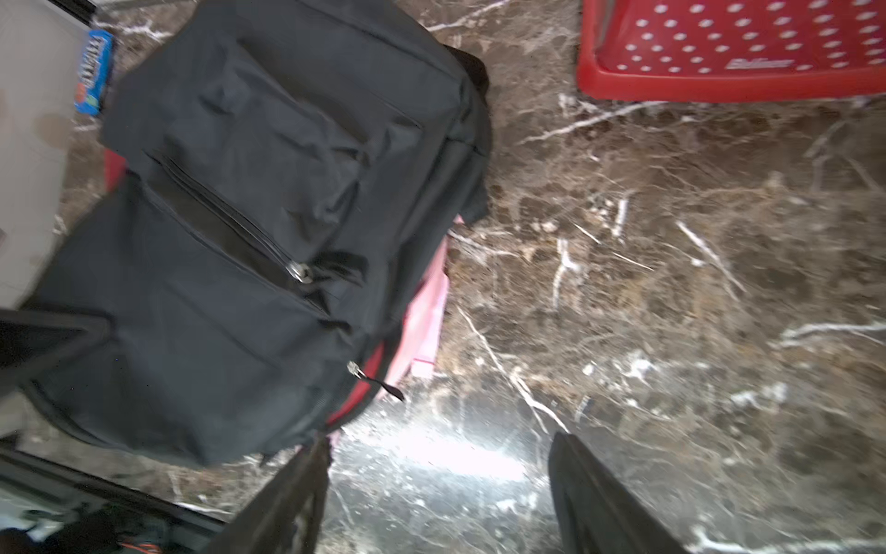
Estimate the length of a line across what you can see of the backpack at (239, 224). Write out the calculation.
True span ≈ 34.0 cm
Edge pixels: (102, 140), (400, 322)
Span in pixels = sqrt((400 - 102)^2 + (322 - 140)^2) = 349 px
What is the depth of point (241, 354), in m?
0.275
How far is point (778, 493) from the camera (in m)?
0.281
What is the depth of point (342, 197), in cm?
26.8
